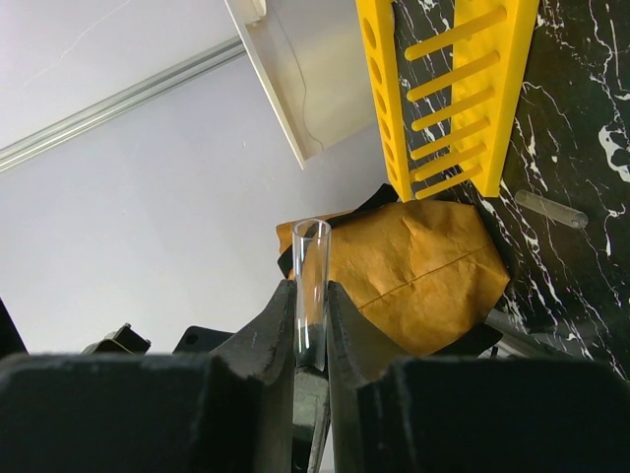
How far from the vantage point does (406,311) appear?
549mm

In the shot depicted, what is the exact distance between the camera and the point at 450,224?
1.605 feet

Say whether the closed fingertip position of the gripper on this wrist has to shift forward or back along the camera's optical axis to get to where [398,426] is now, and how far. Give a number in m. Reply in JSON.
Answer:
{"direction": "back", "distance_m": 0.110}

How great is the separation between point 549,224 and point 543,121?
0.10 m

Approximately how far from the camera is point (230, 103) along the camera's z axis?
834 millimetres

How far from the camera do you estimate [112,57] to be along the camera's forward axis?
27.91 inches

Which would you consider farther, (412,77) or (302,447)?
(412,77)

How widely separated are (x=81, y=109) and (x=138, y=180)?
0.18 m

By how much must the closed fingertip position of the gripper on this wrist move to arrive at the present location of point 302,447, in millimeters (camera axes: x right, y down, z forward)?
(-6, 82, 38)

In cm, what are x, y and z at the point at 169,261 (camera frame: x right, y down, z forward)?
(-32.5, 4.5, 83.8)

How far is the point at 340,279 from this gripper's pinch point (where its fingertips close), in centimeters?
41.7

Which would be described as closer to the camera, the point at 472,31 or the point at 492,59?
the point at 472,31

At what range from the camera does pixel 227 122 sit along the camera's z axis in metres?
0.83

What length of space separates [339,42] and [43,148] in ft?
2.35

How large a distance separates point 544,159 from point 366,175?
0.54 metres

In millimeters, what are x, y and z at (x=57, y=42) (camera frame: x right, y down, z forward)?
(-429, -324, 625)

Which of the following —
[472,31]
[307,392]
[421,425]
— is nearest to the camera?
[421,425]

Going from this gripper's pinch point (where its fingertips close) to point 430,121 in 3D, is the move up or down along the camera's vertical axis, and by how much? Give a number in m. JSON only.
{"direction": "up", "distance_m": 0.113}

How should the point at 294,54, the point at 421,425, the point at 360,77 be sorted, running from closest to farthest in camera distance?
1. the point at 421,425
2. the point at 294,54
3. the point at 360,77

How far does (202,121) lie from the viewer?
2.744 ft

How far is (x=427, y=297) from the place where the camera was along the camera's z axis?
0.52 m

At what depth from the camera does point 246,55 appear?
0.83 meters

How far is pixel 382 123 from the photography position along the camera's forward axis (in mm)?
360

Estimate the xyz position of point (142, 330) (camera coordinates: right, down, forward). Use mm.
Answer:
(-387, 197, 839)

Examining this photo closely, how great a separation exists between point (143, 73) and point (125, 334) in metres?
0.72

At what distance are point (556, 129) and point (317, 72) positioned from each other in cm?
30.2

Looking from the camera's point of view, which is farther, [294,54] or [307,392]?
[294,54]
